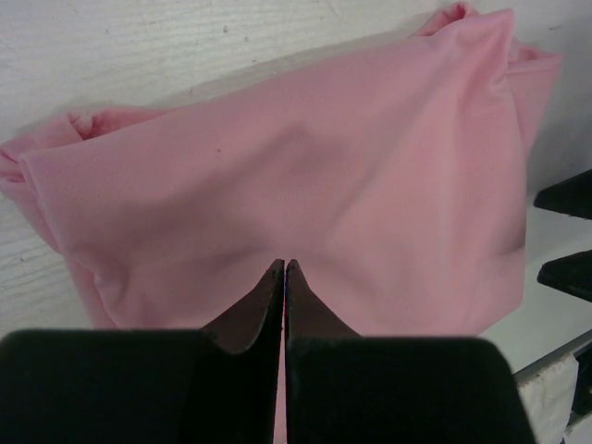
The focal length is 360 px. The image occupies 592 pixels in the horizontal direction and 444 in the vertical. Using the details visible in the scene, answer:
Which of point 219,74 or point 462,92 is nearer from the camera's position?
point 219,74

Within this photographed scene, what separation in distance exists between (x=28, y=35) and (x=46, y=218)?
2.51 inches

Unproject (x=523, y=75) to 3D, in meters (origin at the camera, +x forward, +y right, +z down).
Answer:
(0.188, 0.116, -0.079)

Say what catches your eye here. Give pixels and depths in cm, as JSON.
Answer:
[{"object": "pink shirt", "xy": [296, 185], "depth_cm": 16.1}]

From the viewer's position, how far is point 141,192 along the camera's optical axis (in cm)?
12.9

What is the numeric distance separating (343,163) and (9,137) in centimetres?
13.0

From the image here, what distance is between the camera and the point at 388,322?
0.665ft

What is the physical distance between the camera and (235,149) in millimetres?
140

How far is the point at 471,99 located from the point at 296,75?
95mm

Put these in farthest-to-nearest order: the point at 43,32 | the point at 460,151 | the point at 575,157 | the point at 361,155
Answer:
1. the point at 575,157
2. the point at 460,151
3. the point at 361,155
4. the point at 43,32

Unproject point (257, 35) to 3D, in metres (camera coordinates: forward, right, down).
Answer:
(0.151, -0.019, -0.080)

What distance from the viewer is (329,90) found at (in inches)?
5.88

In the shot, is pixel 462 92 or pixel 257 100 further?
pixel 462 92

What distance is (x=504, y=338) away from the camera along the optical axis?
0.958 feet

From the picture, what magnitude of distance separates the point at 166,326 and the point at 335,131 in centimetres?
11.4

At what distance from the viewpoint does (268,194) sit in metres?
0.157

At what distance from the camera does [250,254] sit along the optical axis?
0.166m

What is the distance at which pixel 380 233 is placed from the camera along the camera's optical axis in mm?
183
